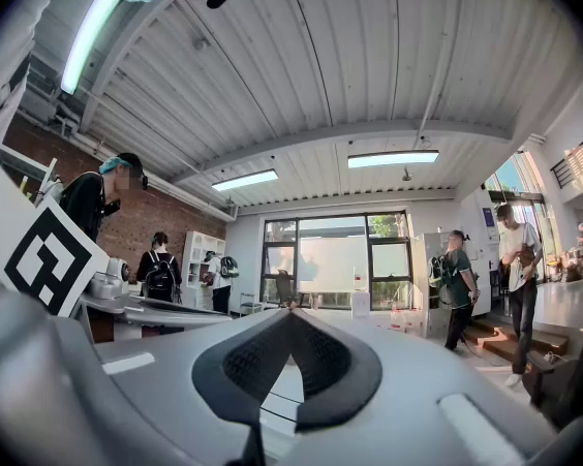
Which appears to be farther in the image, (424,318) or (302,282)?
(302,282)

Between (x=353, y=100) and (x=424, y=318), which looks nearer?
(x=353, y=100)

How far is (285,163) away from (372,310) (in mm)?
3482

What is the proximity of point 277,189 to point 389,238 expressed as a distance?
8.991 feet

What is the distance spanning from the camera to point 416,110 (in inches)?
48.98

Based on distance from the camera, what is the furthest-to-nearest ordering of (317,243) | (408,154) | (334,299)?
1. (317,243)
2. (334,299)
3. (408,154)

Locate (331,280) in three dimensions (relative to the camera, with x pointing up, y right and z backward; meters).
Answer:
(-1.098, 0.915, -3.476)

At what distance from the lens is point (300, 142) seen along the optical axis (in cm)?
179.5

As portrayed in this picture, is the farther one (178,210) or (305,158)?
(178,210)

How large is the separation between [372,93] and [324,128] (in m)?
0.705

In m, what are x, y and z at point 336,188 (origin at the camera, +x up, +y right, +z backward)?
(0.944, 0.958, -3.193)

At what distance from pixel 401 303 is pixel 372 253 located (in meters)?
1.294

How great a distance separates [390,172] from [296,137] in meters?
1.852

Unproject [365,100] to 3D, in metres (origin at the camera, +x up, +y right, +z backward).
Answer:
(1.450, 0.815, -1.315)

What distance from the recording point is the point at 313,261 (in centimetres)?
370.8

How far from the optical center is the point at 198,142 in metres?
1.953

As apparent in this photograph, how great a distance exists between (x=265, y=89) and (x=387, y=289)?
403.6 cm

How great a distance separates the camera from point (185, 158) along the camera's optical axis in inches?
88.37

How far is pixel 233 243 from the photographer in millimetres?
4167

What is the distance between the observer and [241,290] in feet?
12.265

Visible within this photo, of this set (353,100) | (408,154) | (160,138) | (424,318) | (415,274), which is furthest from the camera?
(415,274)

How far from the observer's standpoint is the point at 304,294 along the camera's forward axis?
3305 mm

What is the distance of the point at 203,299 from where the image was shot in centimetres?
281.0
